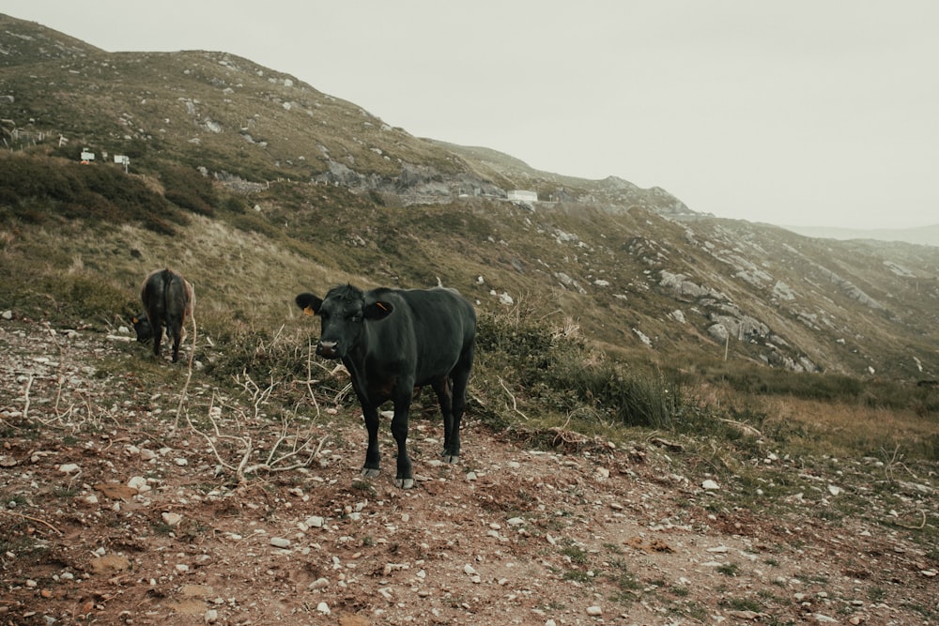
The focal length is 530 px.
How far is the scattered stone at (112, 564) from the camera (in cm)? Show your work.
Edges: (90, 565), (130, 563)
Actual size ≈ 33.3 cm
Size in the image = √((130 - 90)² + (565 - 563)²) = 40 px
Distance = focal length × actual size / size in the image = 530 × 33.3 / 40 = 441.2 cm
